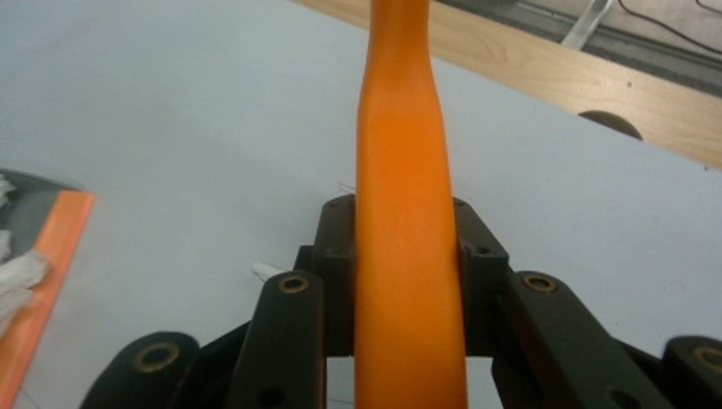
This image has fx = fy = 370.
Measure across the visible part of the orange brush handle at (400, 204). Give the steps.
Real size ≈ 2.3 cm
Endpoints: (356, 206), (452, 203)
Apparent size = √((452 − 356)² + (206 − 203)²) = 96 px
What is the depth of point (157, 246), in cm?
19.9
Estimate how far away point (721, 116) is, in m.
0.276
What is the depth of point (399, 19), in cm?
11.3
